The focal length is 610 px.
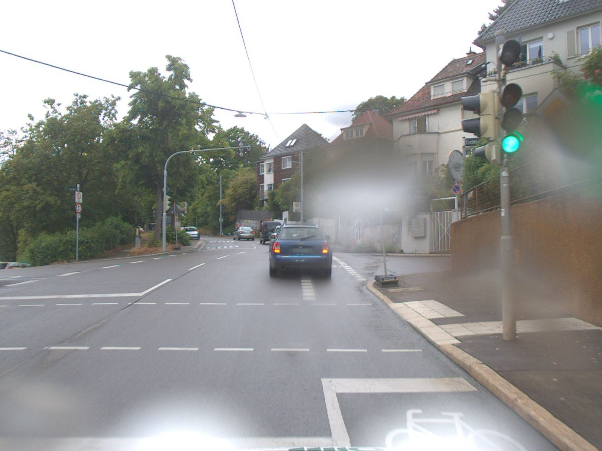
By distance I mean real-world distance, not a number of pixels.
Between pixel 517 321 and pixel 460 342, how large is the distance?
68.5 inches

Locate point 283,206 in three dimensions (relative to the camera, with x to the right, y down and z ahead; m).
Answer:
(-2.05, -2.11, 69.66)

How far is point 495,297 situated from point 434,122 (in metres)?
39.3

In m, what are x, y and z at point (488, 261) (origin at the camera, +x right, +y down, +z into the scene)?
(3.98, 0.73, 12.85)

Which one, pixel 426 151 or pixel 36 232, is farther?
pixel 426 151

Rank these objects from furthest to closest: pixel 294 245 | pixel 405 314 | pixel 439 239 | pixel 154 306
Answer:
1. pixel 439 239
2. pixel 294 245
3. pixel 154 306
4. pixel 405 314

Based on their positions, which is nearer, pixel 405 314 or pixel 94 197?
pixel 405 314

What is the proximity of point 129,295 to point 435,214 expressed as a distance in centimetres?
2034

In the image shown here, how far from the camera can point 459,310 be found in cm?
980

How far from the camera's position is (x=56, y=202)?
121ft

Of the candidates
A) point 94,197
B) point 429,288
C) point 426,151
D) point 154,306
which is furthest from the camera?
point 426,151

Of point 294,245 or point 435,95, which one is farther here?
point 435,95

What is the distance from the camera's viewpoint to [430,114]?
48798mm

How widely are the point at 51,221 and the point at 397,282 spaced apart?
31.6m

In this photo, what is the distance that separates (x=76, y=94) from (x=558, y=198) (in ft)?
119

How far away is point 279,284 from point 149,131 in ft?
89.8

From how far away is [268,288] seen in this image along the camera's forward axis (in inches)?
546

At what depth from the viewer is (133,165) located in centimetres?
3655

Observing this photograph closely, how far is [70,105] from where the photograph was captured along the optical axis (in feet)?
124

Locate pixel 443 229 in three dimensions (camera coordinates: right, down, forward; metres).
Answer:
(7.09, 0.17, 30.12)

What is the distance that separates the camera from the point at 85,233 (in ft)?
116

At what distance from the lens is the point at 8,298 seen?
12713 mm

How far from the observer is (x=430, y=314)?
9.60m
